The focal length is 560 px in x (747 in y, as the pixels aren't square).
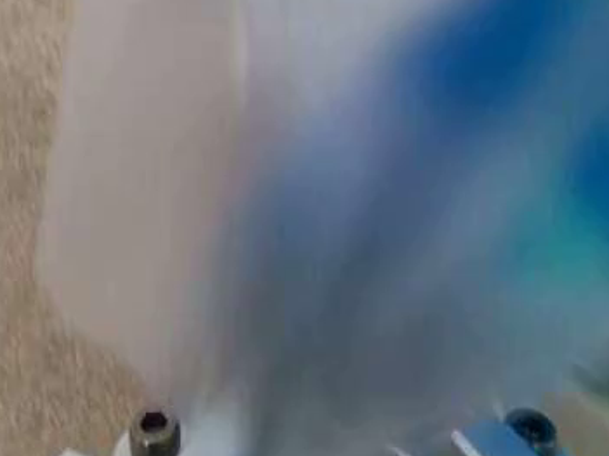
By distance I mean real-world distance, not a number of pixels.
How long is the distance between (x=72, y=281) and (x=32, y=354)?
0.040 metres

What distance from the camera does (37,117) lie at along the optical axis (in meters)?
0.353

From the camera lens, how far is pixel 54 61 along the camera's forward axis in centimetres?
36.3

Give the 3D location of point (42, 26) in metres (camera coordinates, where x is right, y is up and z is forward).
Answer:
(-0.173, 0.100, 0.365)

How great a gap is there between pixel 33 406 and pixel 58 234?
0.259ft

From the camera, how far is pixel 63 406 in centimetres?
32.1

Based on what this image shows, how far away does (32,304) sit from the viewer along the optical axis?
32.9 centimetres

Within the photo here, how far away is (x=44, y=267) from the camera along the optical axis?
332 mm

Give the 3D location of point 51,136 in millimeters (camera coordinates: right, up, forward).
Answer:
(-162, 44, 352)

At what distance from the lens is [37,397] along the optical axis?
0.320 m

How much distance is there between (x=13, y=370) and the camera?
32.0 cm

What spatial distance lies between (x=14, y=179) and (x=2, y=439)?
120mm

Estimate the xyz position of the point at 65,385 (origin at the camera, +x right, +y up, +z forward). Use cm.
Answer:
(-14.2, -7.1, 32.4)

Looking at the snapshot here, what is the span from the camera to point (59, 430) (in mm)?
318

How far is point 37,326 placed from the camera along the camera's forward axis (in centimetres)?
32.8
